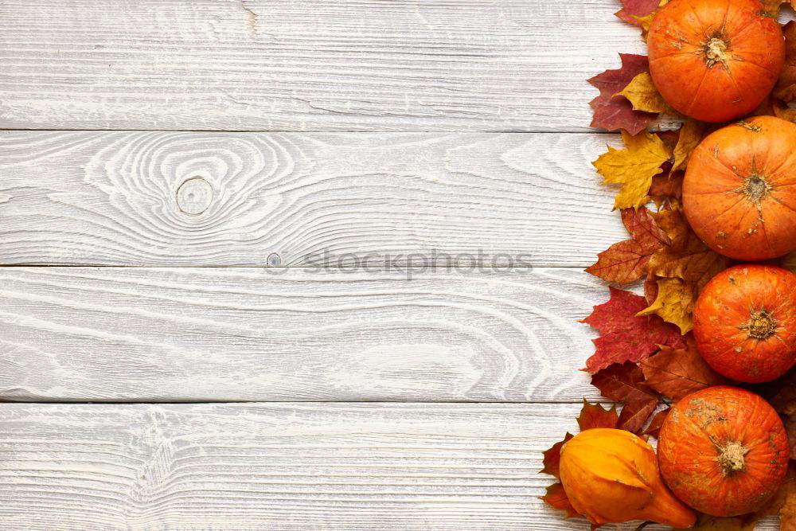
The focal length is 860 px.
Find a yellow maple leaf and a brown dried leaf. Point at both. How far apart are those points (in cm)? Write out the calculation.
Yellow maple leaf: pixel (633, 167), depth ≈ 86.2 cm
Brown dried leaf: pixel (679, 371), depth ≈ 84.1 cm
Difference in the image plane ≈ 20.5 cm
Depth difference = 86.2 - 84.1 = 2.1 cm
Straight-line distance = sqrt(difference in the image plane^2 + depth difference^2) = sqrt(20.5^2 + 2.1^2) = 20.6 cm
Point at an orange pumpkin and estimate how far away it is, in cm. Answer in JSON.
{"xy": [723, 450], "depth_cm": 77.6}
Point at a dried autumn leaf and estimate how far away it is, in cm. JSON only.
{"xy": [627, 331], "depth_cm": 85.8}
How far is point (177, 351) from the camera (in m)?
0.875
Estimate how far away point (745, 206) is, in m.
0.785
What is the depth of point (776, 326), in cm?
78.2
